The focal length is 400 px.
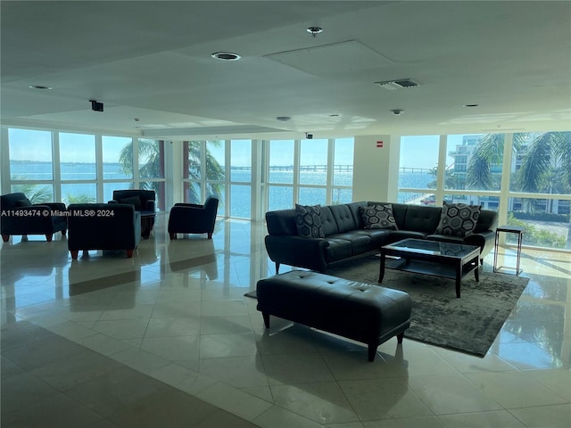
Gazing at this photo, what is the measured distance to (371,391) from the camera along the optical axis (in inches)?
102

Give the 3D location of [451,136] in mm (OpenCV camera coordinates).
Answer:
(3535, -1640, 8445)

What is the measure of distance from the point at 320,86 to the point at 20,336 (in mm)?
3390

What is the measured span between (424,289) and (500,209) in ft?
13.8

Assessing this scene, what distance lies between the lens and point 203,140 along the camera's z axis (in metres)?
11.6

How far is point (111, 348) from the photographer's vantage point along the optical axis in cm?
312

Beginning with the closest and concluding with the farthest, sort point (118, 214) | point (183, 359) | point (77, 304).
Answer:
1. point (183, 359)
2. point (77, 304)
3. point (118, 214)

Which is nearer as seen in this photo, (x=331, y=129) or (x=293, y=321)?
(x=293, y=321)

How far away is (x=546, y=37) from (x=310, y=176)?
27.0ft

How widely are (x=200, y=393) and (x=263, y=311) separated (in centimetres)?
115

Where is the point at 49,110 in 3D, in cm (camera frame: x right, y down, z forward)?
(-365, -161, 614)

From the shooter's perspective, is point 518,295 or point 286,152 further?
point 286,152

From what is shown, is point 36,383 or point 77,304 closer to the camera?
point 36,383

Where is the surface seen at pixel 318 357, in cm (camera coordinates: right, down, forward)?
(26, 111, 308)

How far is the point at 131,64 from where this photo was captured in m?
3.16

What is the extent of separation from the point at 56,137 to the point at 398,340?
31.1ft

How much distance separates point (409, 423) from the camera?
2.26 m

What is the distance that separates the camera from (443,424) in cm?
225

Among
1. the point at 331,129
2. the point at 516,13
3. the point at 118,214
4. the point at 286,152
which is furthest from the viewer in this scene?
the point at 286,152

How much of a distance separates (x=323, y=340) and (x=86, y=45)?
278 centimetres

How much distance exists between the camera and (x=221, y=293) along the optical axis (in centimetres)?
456

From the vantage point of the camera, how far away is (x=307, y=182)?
10.5 meters

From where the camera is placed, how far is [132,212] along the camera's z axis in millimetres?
6230
